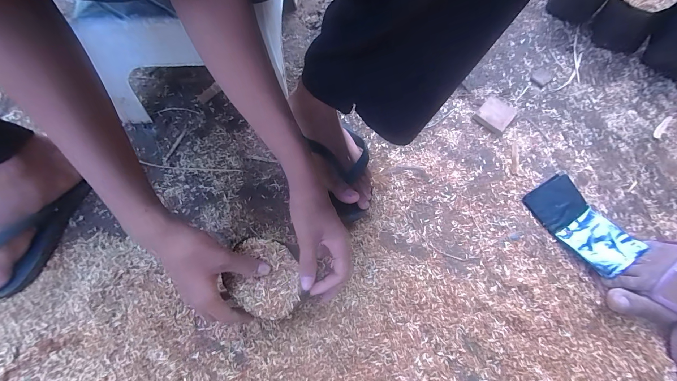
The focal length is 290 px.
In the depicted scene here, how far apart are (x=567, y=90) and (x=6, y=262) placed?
3.197 feet

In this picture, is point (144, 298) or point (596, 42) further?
point (596, 42)

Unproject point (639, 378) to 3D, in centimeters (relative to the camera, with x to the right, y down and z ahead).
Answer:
(40.3, 25.1, 38.3)

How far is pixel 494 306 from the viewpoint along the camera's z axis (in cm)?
41.6

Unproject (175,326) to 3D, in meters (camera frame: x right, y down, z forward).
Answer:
(-0.228, 0.189, 0.399)

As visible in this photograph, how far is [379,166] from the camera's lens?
503mm

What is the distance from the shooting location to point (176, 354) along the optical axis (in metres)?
0.40

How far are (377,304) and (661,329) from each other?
15.37 inches

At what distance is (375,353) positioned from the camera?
1.279 ft

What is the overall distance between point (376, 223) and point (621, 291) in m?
0.35

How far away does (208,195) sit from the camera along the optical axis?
474mm

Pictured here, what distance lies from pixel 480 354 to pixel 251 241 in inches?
13.77

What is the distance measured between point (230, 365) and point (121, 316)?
170 mm

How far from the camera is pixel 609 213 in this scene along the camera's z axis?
462 millimetres

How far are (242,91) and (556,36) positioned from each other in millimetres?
671

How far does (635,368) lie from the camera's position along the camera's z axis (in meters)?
0.39

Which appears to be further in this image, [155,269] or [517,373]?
[155,269]

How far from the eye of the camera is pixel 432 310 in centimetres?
41.5

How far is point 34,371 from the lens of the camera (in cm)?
36.4

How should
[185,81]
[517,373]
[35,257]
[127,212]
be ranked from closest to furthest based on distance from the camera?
[127,212], [517,373], [35,257], [185,81]

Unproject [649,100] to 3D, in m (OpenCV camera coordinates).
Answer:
(0.591, -0.171, 0.545)

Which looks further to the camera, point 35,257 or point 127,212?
point 35,257

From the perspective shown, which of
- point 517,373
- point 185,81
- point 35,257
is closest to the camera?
point 517,373
